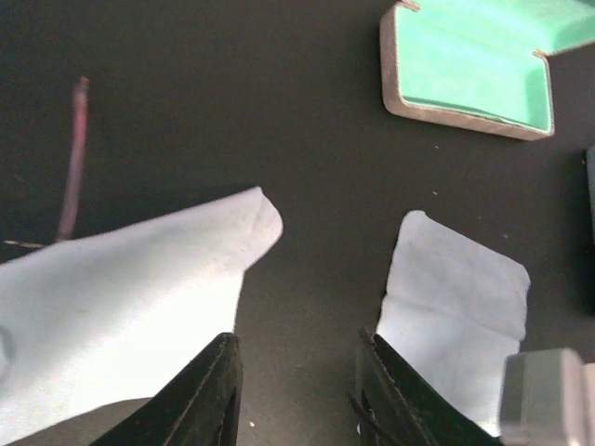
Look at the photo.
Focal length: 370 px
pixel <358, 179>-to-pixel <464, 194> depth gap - 4.1 cm.
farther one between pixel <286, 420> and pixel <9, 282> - Pixel <286, 420>.
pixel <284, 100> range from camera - 19.9 cm.
